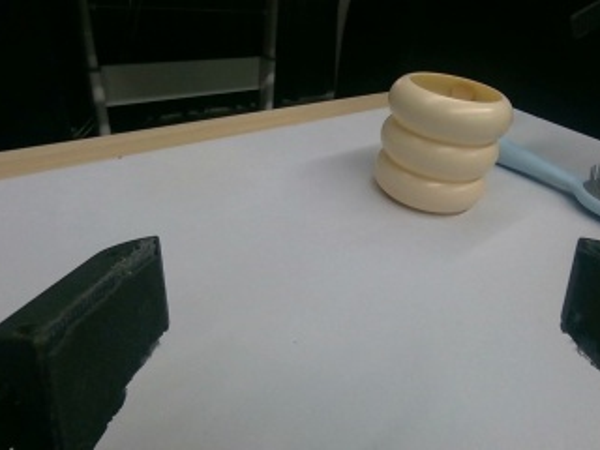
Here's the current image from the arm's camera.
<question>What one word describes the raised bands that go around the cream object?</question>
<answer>Rings</answer>
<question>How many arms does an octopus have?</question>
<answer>An octopus has eight arms.</answer>
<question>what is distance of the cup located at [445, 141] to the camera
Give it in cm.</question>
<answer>It's roughly 30.8 cm from the lens.</answer>
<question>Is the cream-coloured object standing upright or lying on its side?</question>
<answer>Standing upright</answer>
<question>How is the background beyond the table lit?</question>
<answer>The background beyond the table is very dark.</answer>
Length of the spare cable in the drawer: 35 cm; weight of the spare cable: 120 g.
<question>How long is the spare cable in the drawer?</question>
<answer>The spare cable in the drawer is 35 cm long.</answer>
